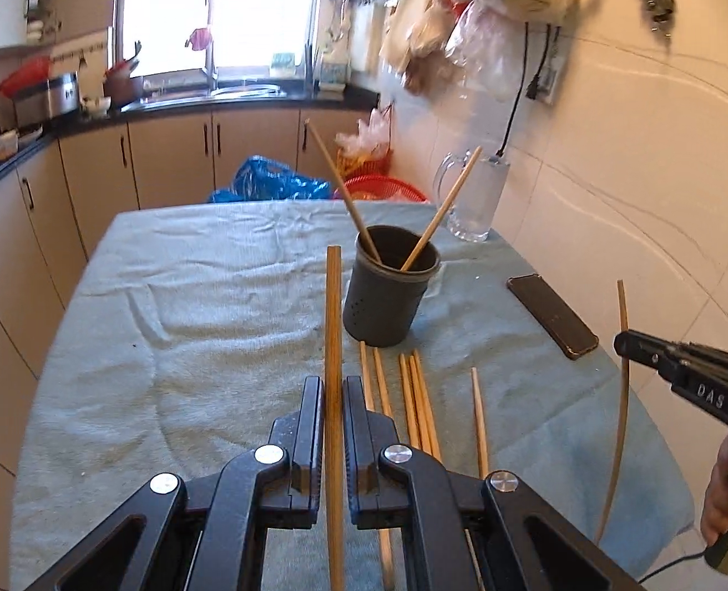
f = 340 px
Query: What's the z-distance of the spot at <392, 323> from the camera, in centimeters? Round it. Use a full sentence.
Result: The range from the camera to the spot at <392, 323> is 34 centimeters.
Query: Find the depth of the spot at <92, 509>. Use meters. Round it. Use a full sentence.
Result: The camera is separated from the spot at <92, 509> by 0.16 meters.
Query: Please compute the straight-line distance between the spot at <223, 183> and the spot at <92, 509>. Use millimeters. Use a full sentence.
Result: The real-world distance between the spot at <223, 183> and the spot at <92, 509> is approximately 1424 millimeters.
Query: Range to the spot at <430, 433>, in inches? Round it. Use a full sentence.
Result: The camera sees the spot at <430, 433> at a depth of 11 inches.
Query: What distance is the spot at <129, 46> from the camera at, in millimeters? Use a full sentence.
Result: The depth of the spot at <129, 46> is 1156 millimeters.
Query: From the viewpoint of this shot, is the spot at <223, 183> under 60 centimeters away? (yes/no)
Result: No
